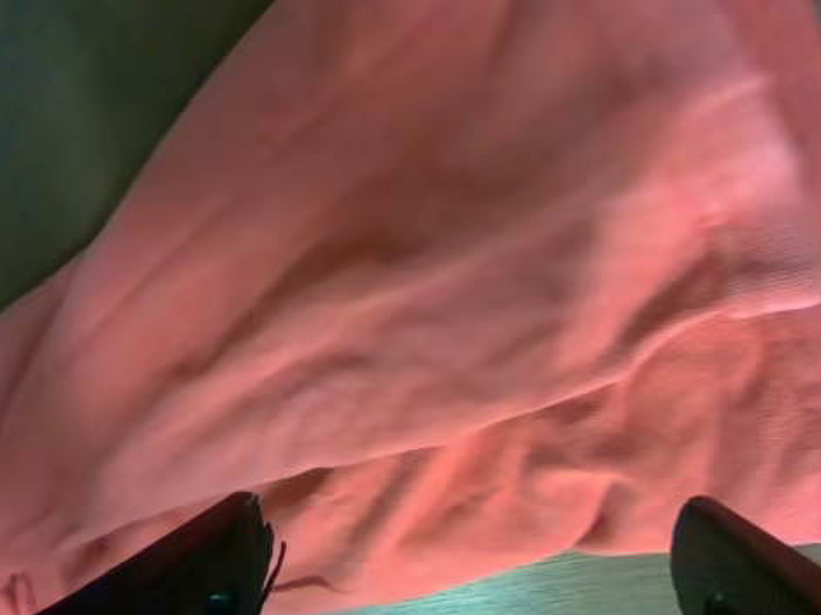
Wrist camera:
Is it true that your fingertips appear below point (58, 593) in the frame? No
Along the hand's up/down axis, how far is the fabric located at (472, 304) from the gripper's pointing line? 0.5 centimeters up
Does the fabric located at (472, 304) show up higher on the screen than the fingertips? Yes
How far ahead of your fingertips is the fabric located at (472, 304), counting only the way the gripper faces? Approximately 7.9 centimeters
